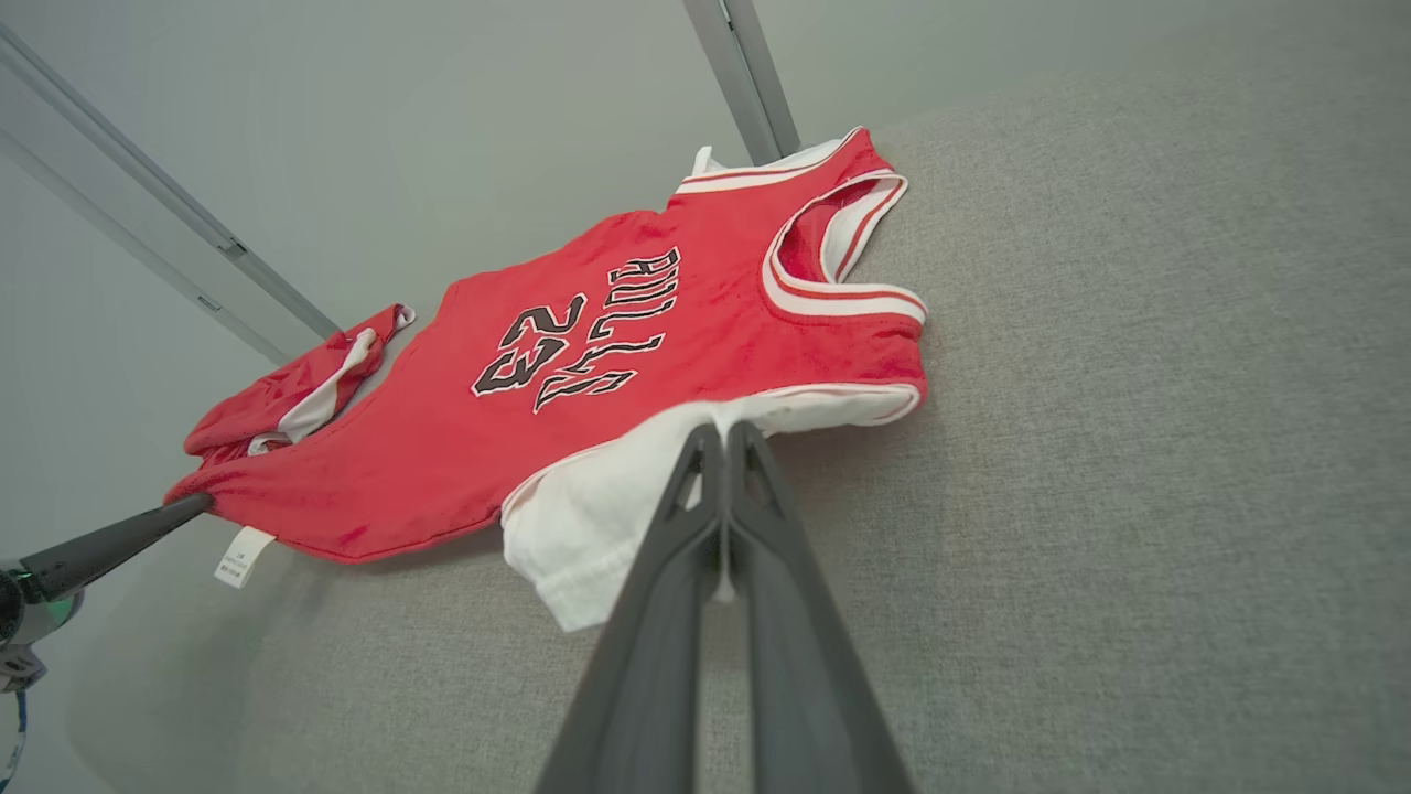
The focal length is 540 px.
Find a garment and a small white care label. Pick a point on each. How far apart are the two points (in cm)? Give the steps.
Garment: pixel (688, 321), depth ≈ 29.9 cm
Small white care label: pixel (247, 544), depth ≈ 29.2 cm
Difference across the image ≈ 27.4 cm
Depth difference = 29.9 - 29.2 = 0.7 cm
Straight-line distance = √(difference across the image² + depth difference²) = √(27.4² + 0.7²) = 27.4 cm
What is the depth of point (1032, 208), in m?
0.252
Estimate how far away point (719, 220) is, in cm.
36.7
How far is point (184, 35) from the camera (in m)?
0.693
